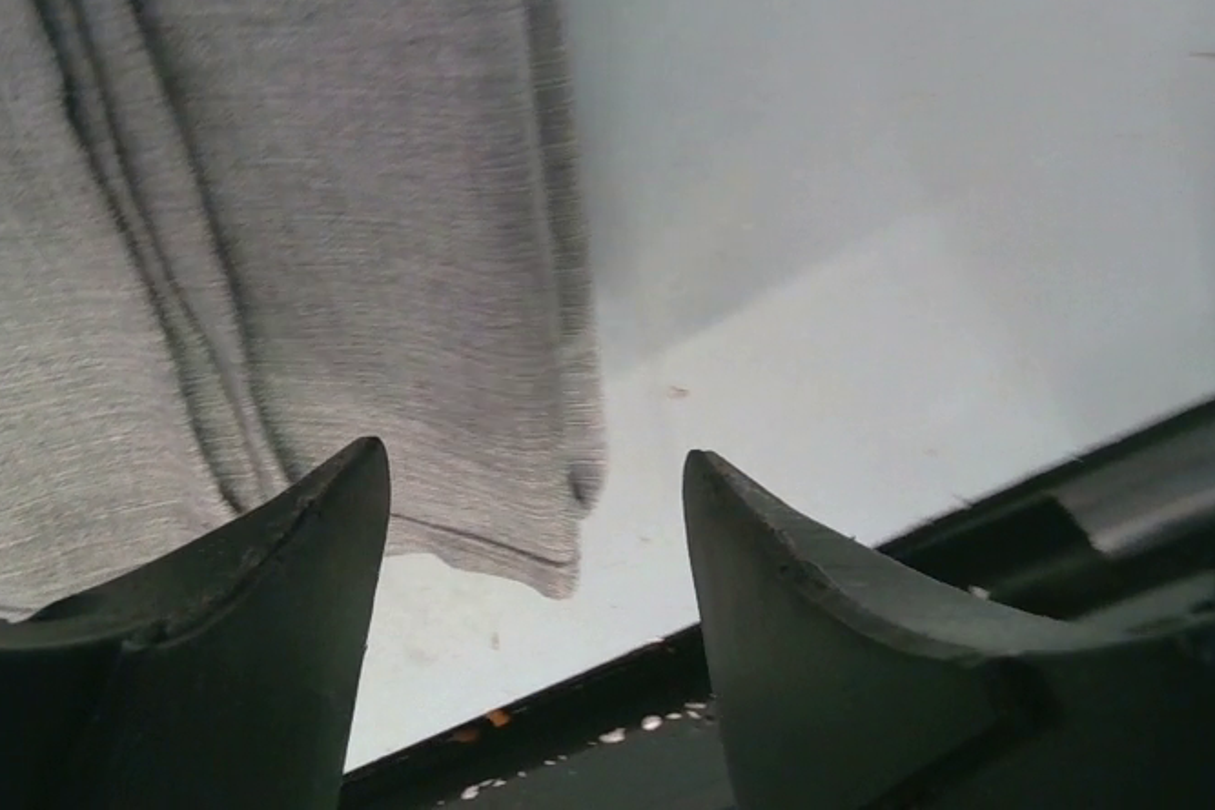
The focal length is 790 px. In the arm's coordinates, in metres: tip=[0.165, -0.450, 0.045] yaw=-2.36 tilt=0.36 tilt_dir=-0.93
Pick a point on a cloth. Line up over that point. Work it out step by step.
Cloth: at (177, 235)
Going straight down, the gripper lands at: (524, 401)
Gap right in the picture ≈ -0.069 m
Gap up in the picture ≈ 0.037 m
Picture right, in the arm's axes = (cos(yaw), sin(yaw)) = (cos(-2.36), sin(-2.36)) = (-0.710, -0.704)
Picture up, in the arm's axes = (-sin(yaw), cos(yaw)) = (0.704, -0.710)
Move = gap right × picture right + gap up × picture up = -0.069 × (-0.710, -0.704) + 0.037 × (0.704, -0.710) = (0.075, 0.022) m
New position = tip + move = (0.165, -0.450) + (0.075, 0.022) = (0.240, -0.428) m
Length of the move = √(0.075² + 0.022²) = 0.078 m
Lined up already (within 0.02 m)? 0.078 ≥ 0.02, so no
